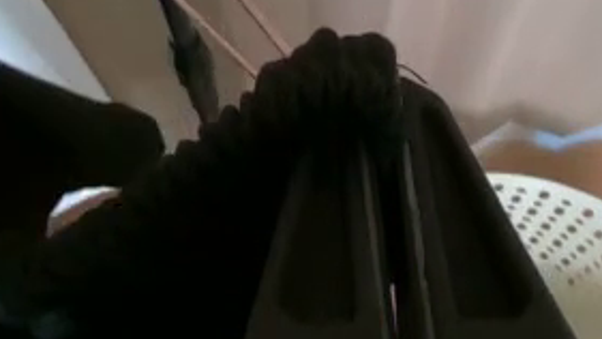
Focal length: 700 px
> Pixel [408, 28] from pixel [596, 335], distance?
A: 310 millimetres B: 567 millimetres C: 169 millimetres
B
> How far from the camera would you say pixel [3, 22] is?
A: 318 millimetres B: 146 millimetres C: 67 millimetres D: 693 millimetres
D
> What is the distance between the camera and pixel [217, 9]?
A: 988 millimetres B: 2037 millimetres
A
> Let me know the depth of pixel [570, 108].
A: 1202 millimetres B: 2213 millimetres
A
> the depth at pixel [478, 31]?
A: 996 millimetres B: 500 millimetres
A
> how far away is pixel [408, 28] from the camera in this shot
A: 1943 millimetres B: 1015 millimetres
B
